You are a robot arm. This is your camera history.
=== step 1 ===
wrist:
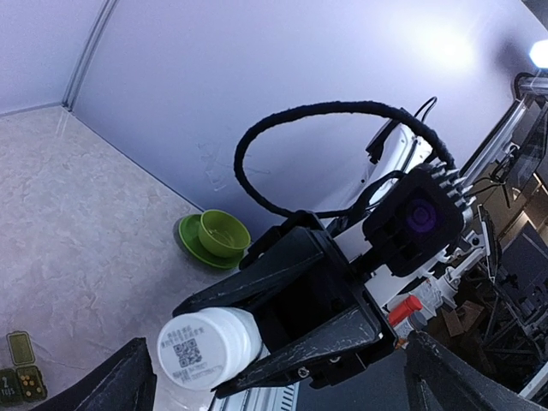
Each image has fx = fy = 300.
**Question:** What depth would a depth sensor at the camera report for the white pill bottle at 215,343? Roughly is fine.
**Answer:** 82 millimeters.

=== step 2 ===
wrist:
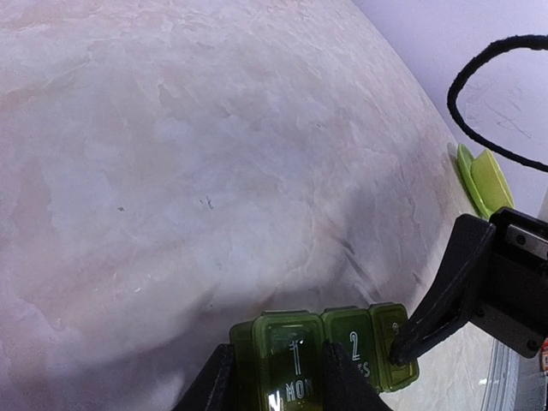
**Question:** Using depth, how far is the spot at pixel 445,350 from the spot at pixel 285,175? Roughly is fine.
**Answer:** 186 millimeters.

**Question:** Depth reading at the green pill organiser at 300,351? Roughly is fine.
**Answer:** 91 millimeters.

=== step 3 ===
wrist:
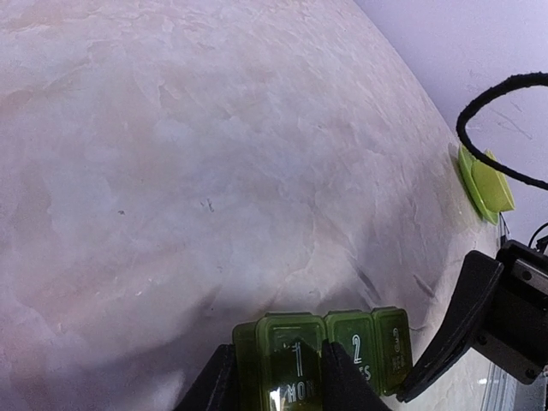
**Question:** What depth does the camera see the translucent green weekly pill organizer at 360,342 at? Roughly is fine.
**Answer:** 108 millimeters.

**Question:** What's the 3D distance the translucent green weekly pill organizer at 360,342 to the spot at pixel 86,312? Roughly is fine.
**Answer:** 99 millimeters.

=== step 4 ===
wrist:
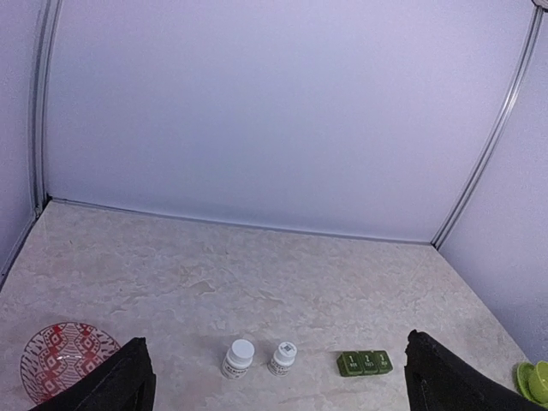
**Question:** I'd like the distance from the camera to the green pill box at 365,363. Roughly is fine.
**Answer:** 408 millimeters.

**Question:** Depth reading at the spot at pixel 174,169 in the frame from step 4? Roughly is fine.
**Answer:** 607 millimeters.

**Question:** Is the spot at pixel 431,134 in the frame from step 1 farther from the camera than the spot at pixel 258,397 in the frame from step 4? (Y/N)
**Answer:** N.

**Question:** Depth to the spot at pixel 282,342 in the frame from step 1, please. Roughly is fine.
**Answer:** 163 millimeters.

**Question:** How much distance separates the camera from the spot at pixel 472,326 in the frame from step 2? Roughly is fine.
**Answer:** 242 millimeters.

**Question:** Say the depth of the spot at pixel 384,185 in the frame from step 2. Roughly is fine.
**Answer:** 224 millimeters.

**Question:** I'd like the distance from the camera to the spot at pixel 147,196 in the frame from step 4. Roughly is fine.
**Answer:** 619 millimeters.

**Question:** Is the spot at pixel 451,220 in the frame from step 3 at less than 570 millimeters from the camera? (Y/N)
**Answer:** Y.

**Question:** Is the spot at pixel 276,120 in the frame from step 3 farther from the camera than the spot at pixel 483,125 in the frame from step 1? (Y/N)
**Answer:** N.

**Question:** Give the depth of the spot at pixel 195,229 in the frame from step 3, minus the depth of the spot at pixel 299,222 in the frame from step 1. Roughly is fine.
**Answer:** -67 millimeters.

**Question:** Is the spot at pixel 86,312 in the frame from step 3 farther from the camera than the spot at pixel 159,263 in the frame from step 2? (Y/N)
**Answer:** N.

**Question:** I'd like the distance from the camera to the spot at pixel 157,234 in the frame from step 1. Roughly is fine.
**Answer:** 551 millimeters.

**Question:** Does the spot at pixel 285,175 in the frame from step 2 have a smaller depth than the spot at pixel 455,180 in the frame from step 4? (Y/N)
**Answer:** Y.

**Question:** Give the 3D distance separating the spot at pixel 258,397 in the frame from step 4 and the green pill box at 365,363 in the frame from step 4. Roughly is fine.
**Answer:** 175 millimeters.

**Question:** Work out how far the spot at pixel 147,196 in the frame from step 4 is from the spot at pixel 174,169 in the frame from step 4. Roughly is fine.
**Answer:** 87 millimeters.

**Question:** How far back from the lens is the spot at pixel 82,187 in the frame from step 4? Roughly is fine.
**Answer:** 564 millimeters.

